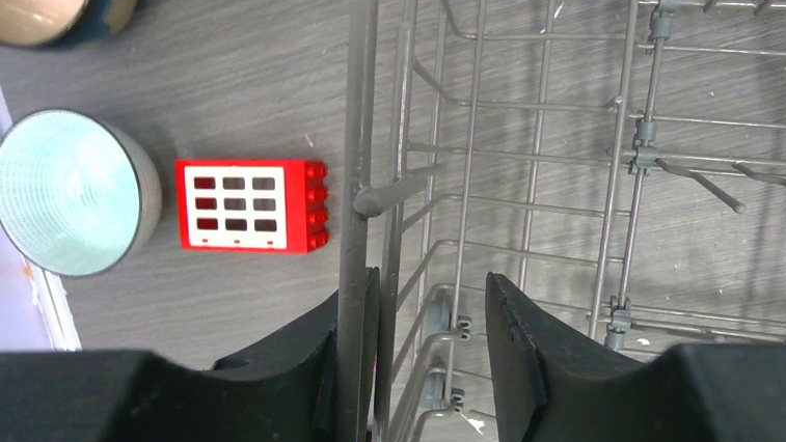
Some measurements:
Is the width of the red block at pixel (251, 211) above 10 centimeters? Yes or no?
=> No.
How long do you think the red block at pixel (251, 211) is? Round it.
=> 10 centimeters.
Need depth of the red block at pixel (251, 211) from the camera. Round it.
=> 30 centimeters.
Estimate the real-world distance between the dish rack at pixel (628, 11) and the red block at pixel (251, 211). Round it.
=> 28 centimeters.
